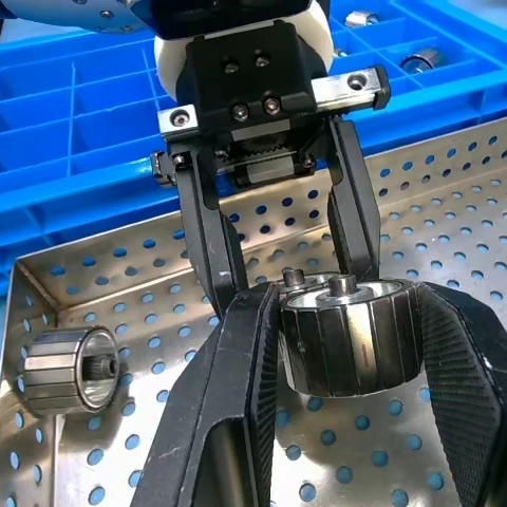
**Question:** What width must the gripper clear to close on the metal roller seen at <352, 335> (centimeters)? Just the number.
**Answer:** 3.0

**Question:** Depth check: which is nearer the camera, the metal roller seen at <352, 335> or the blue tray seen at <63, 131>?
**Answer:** metal roller

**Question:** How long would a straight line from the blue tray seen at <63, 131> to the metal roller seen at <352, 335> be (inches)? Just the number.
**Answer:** 10.2

